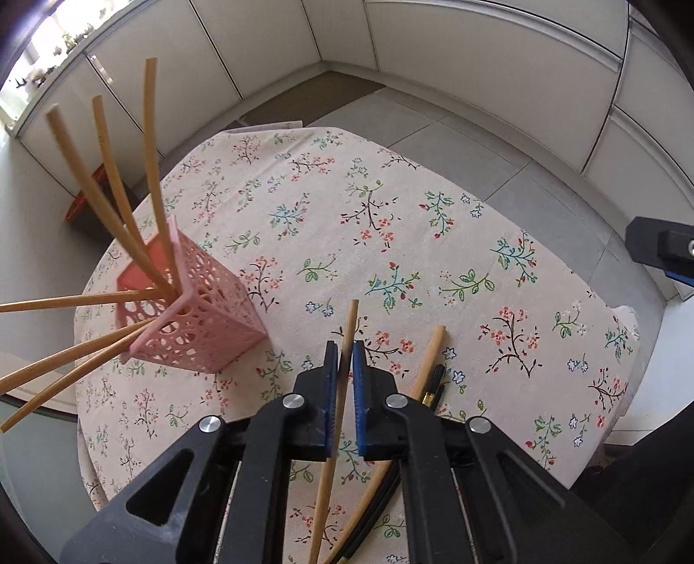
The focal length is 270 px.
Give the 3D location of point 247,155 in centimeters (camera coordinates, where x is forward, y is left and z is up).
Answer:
(32.4, 13.9, 18.0)

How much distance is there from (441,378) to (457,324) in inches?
1.63

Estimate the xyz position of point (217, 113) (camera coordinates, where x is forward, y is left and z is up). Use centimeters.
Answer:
(84.2, 53.8, 70.6)

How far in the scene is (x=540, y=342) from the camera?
16.2 cm

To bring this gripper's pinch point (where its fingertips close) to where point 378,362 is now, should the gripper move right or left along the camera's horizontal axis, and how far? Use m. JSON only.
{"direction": "right", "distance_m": 0.023}

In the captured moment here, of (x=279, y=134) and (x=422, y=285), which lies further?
(x=279, y=134)

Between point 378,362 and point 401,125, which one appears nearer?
point 378,362

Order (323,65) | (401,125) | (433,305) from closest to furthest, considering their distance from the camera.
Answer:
(433,305)
(401,125)
(323,65)

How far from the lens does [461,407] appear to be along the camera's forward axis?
160mm

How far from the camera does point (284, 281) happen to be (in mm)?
232

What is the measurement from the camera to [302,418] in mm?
74

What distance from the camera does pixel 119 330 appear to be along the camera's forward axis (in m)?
0.12

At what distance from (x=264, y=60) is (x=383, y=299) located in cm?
114.1

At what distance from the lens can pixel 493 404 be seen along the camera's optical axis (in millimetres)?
155

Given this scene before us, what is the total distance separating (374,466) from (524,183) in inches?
26.40

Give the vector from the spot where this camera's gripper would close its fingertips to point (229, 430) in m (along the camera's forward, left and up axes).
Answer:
(-0.066, 0.035, -0.008)

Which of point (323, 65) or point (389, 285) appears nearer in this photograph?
point (389, 285)

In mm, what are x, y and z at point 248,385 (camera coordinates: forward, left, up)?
(199, 82, -84)

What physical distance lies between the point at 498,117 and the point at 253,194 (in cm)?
64.4

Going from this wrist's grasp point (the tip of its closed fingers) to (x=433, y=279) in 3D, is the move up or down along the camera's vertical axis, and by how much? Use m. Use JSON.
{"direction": "up", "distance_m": 0.039}

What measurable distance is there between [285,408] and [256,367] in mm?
146

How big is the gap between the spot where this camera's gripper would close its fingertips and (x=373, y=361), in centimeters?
6.5

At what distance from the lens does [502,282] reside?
0.19 m

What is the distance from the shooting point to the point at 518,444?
136 millimetres

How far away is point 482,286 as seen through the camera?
0.629 feet

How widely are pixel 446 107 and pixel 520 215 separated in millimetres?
456

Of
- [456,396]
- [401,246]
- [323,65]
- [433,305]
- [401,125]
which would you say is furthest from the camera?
[323,65]
